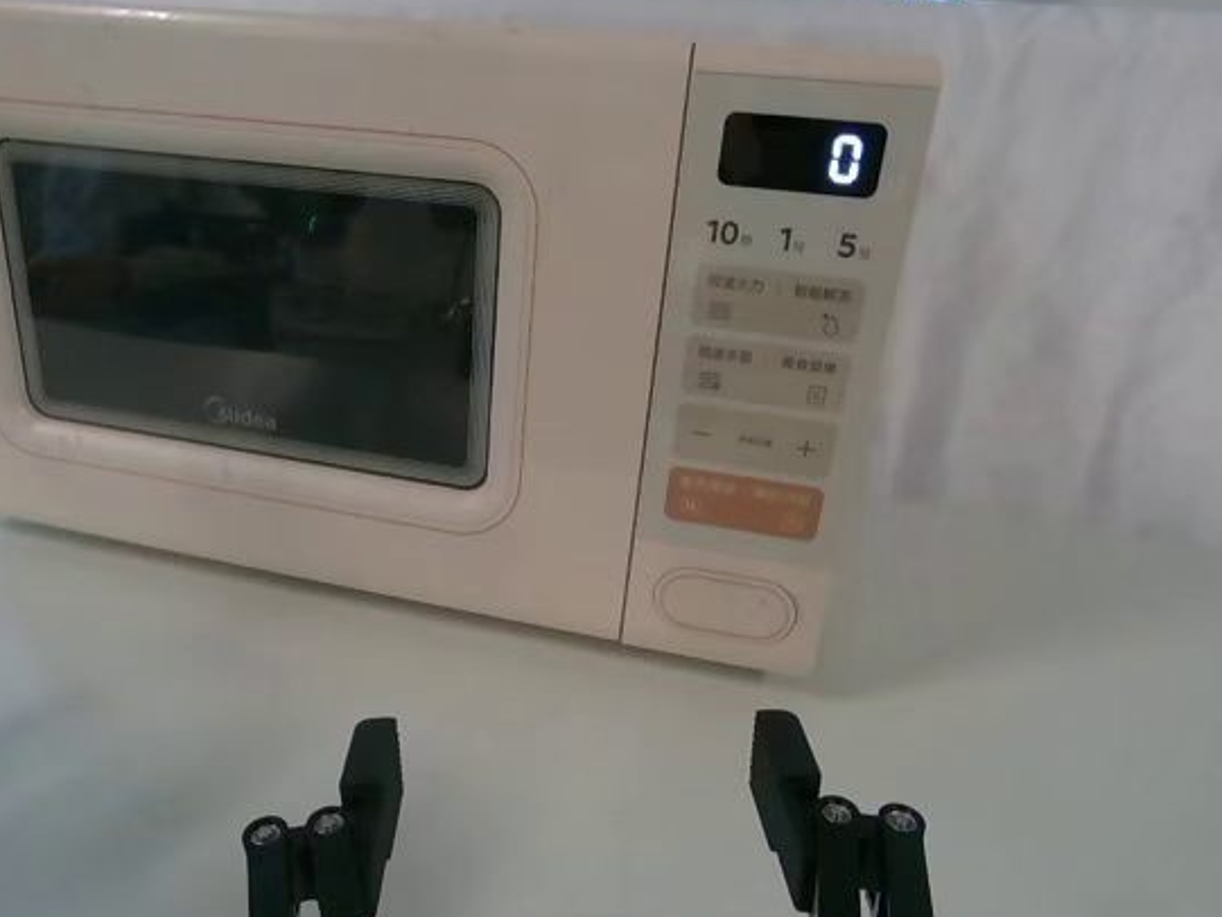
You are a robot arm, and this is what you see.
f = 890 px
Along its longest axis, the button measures 6cm.
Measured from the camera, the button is 36cm away.
